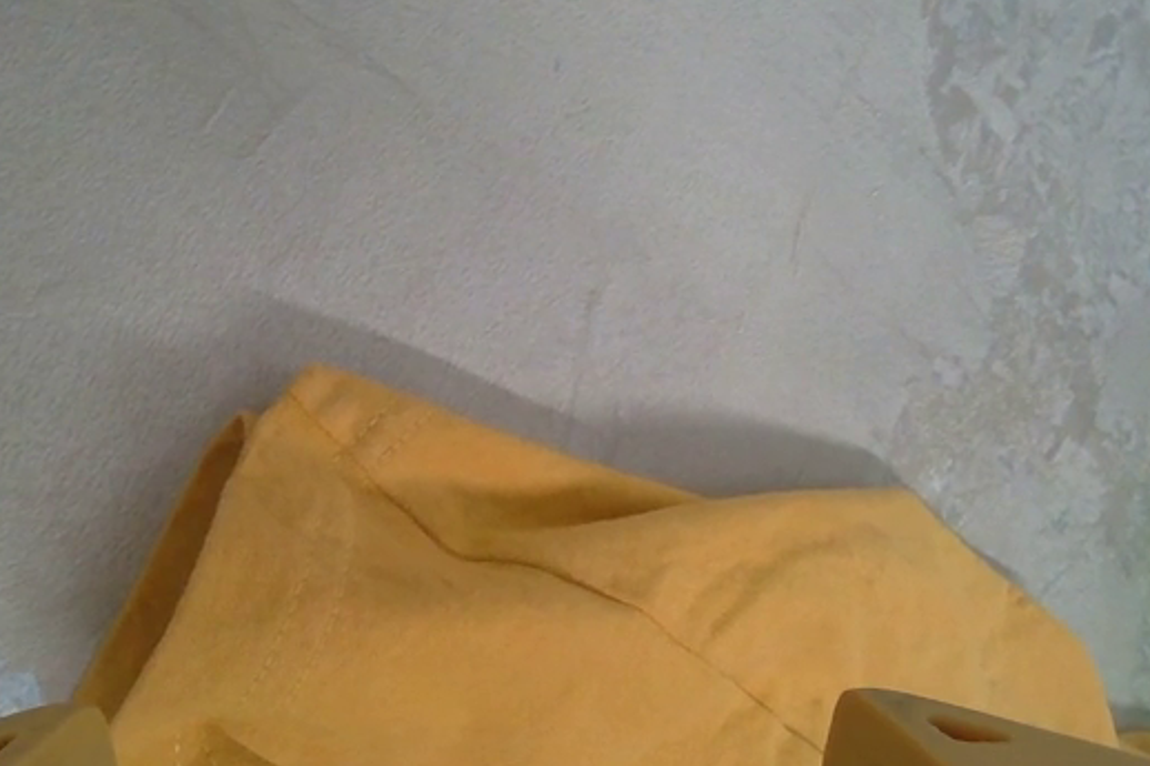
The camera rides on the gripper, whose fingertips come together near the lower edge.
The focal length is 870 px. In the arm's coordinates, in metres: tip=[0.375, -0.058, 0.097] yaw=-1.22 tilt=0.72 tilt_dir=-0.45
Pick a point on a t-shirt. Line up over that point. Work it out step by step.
T-shirt: pixel (576, 671)
Where the gripper would land: (279, 632)
Offset right in the image ≈ 0.060 m
Offset up in the image ≈ -0.014 m
Image right, in the arm's axes = (cos(yaw), sin(yaw)) = (cos(-1.22), sin(-1.22)) = (0.344, -0.939)
Image up, in the arm's axes = (-sin(yaw), cos(yaw)) = (0.939, 0.344)
Move = offset right · image right + offset up · image up = 0.060 · (0.344, -0.939) + (-0.014) · (0.939, 0.344) = (0.007, -0.061) m
Goal = tip + move = (0.375, -0.058) + (0.007, -0.061) = (0.382, -0.119) m
Distance to move = √(0.007² + (-0.061)²) = 0.061 m
Lined up before moving (within 0.02 m)? 0.061 ≥ 0.02, so no
